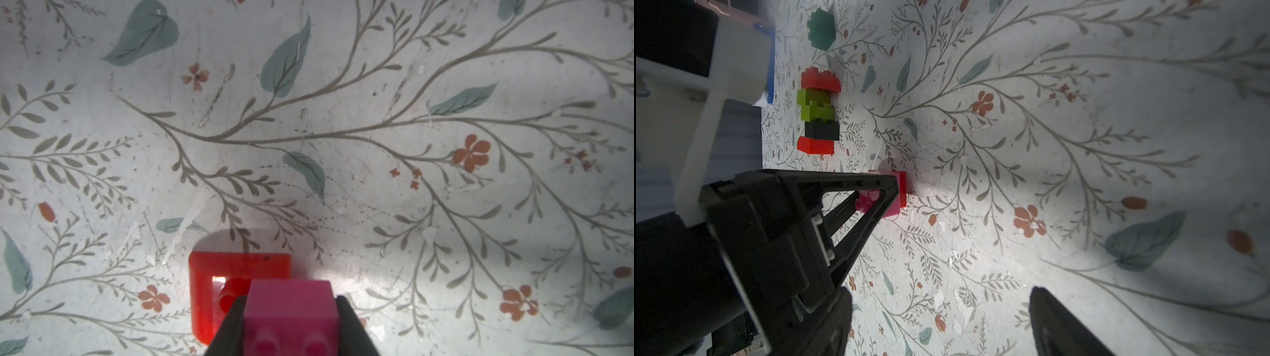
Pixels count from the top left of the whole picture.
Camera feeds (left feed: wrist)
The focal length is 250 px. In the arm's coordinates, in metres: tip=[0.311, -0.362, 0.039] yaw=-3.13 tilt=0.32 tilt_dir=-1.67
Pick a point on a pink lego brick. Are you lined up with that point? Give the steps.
Pink lego brick: at (291, 329)
Spot straight below the gripper: (288, 306)
Offset right in the image ≈ 0.001 m
Offset up in the image ≈ 0.007 m (as if seen from straight overhead; perspective puts the point's pixel below the landing spot)
Image right, in the arm's axes = (cos(yaw), sin(yaw)) = (cos(-3.13), sin(-3.13)) = (-1.000, -0.012)
Image up, in the arm's axes = (-sin(yaw), cos(yaw)) = (0.012, -1.000)
Move = offset right · image right + offset up · image up = 0.001 · (-1.000, -0.012) + 0.007 · (0.012, -1.000) = (-0.001, -0.007) m
Goal = tip + move = (0.311, -0.362) + (-0.001, -0.007) = (0.310, -0.369) m
Length of the move = √((-0.001)² + (-0.007)²) = 0.007 m
Lined up (within 0.02 m)? 0.007 < 0.02, so yes
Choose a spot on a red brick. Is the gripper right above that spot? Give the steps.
Red brick: at (210, 292)
Spot straight below the gripper: (288, 306)
Offset right in the image ≈ -0.034 m
Offset up in the image ≈ -0.003 m
Image right, in the arm's axes = (cos(yaw), sin(yaw)) = (cos(-3.13), sin(-3.13)) = (-1.000, -0.012)
Image up, in the arm's axes = (-sin(yaw), cos(yaw)) = (0.012, -1.000)
Move = offset right · image right + offset up · image up = -0.034 · (-1.000, -0.012) + (-0.003) · (0.012, -1.000) = (0.034, 0.003) m
Goal = tip + move = (0.311, -0.362) + (0.034, 0.003) = (0.345, -0.359) m
Length of the move = √(0.034² + 0.003²) = 0.034 m
Lined up (within 0.02 m)? 0.034 ≥ 0.02, so no
